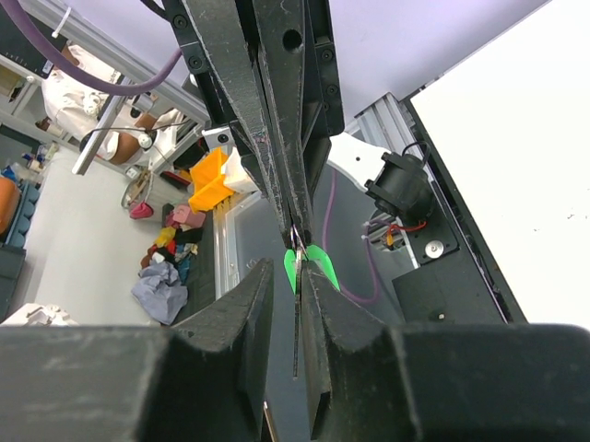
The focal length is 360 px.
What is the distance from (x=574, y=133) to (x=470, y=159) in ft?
0.467

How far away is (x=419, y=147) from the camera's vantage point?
2.248 feet

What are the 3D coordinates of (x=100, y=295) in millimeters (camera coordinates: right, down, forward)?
(-1146, 450, 2147)

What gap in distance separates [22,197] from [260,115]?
2.542 metres

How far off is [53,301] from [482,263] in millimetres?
2137

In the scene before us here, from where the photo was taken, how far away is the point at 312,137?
0.603 feet

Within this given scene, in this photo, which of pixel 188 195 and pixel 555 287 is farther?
pixel 188 195

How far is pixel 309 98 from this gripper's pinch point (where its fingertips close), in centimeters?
7.7

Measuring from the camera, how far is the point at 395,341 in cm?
3.3

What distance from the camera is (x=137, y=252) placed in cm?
248.8

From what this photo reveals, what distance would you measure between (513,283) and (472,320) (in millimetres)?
76

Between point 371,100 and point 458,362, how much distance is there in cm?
83.3

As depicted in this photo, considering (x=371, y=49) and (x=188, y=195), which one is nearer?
(x=371, y=49)

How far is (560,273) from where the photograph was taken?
46.6cm

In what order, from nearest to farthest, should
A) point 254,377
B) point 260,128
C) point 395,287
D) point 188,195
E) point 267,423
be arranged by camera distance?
point 254,377 → point 260,128 → point 395,287 → point 267,423 → point 188,195

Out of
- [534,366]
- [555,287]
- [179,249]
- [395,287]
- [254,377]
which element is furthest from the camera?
[179,249]

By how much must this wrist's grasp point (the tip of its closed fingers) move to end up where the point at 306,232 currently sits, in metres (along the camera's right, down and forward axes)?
(0.008, -0.013, 0.000)

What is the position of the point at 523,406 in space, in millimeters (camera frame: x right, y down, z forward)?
(19, 15, 29)

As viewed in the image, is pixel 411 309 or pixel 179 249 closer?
pixel 411 309

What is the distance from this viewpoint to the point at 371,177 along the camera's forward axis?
533mm

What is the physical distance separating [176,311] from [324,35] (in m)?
2.371

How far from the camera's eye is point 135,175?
106.00 inches

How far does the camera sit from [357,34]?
0.673m

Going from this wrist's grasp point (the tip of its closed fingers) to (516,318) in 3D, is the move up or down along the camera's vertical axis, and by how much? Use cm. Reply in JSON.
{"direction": "down", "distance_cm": 11.4}

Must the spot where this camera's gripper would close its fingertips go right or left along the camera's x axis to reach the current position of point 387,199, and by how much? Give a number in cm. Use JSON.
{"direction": "right", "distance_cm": 13.9}

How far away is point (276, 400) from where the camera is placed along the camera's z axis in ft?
2.248

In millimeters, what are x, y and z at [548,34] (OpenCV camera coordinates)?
(426, -309, 598)
